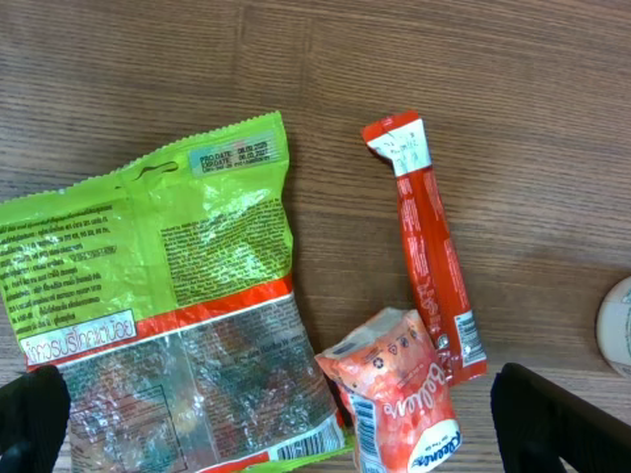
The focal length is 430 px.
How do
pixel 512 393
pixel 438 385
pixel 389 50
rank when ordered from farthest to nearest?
pixel 389 50 > pixel 438 385 > pixel 512 393

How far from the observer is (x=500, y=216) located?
25.6 cm

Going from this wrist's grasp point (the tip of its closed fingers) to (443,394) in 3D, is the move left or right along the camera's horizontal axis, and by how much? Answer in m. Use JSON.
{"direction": "right", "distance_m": 0.067}

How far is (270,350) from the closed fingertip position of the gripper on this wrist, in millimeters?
101

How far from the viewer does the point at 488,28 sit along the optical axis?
0.255 m

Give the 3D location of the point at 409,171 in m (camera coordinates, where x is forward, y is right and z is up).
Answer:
(0.226, 0.048, 0.034)

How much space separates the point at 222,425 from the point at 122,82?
0.562ft

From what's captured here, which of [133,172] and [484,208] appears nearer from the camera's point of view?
[133,172]

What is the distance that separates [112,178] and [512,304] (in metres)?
0.227

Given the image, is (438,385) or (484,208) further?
(484,208)

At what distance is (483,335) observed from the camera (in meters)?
0.254

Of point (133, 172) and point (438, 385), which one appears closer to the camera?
point (133, 172)

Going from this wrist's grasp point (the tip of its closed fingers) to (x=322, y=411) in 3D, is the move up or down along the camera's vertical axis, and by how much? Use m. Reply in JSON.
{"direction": "down", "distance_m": 0.049}

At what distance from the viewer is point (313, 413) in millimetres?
200

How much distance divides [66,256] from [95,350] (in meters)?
0.042

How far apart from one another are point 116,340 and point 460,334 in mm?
177

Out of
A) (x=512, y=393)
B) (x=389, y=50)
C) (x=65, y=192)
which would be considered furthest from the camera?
(x=389, y=50)

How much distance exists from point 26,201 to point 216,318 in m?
0.096

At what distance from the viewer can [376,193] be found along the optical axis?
23.8 cm

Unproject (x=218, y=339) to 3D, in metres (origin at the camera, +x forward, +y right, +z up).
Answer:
(0.187, -0.043, -0.046)

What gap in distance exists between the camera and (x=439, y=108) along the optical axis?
24.7cm

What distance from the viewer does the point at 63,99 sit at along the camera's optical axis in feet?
0.653

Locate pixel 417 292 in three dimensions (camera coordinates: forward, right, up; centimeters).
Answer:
(23.4, 5.4, -3.0)

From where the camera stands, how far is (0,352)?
0.190 m

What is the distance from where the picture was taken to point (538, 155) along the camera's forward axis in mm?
263

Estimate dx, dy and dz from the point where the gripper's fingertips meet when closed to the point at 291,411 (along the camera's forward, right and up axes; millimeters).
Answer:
(102, -3, -47)

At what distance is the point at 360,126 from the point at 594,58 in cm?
15.9
